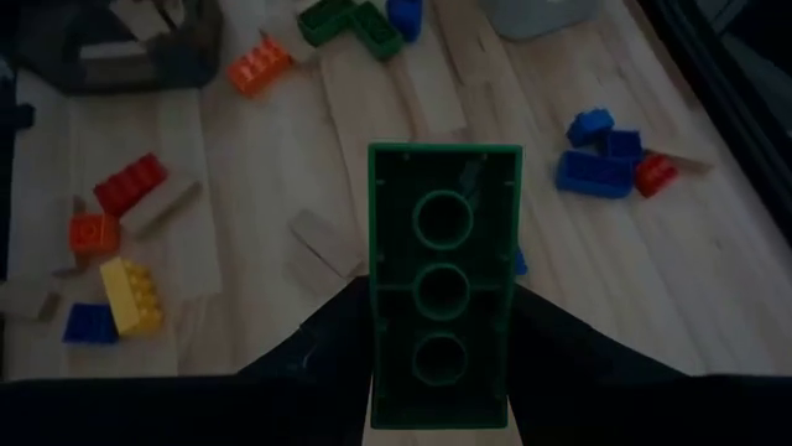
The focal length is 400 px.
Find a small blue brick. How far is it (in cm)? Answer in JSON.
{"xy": [595, 175], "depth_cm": 38.2}
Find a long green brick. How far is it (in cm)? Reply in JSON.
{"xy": [443, 187], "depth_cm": 8.9}
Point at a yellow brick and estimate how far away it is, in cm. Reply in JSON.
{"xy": [130, 289], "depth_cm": 33.9}
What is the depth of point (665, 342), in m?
0.351
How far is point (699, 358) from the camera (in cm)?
34.6
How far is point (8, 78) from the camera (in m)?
0.448
